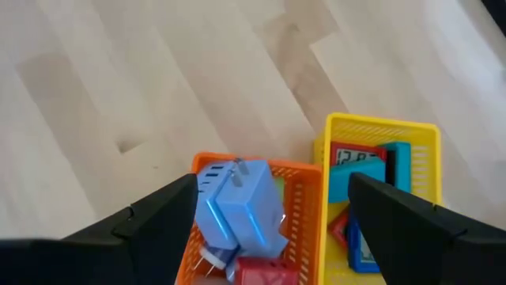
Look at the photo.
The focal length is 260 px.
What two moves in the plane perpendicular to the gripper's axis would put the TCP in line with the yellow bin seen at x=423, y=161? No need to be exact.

The gripper should go 16 cm right and 5 cm down.

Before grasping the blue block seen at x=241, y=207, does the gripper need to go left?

yes

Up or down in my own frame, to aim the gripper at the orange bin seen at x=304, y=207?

In the gripper's frame, the vertical direction toward the orange bin seen at x=304, y=207 is down.

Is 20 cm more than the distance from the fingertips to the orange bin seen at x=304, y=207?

yes

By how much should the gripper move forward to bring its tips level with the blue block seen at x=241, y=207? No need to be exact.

That'd be 5 cm.

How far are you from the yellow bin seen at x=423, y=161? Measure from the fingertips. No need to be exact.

Estimated at 21 cm.

